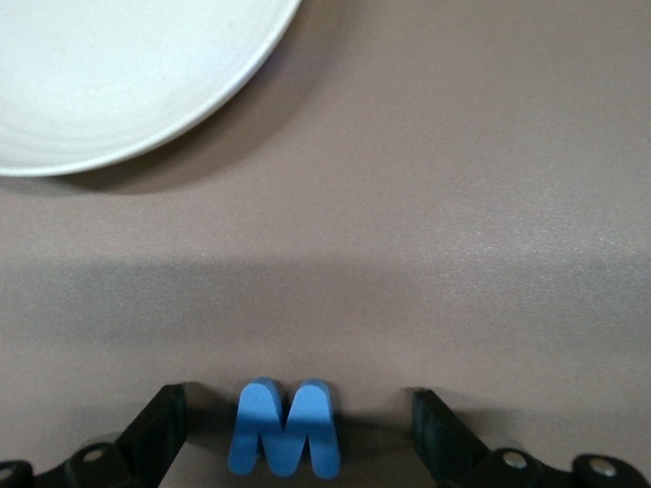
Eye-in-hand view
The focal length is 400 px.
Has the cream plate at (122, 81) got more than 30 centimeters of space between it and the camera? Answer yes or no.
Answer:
No.
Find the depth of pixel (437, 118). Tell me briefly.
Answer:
Roughly 14.5 centimeters.
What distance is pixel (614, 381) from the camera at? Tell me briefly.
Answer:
The depth is 13.2 centimeters.
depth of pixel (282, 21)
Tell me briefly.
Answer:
Approximately 12.5 centimeters.
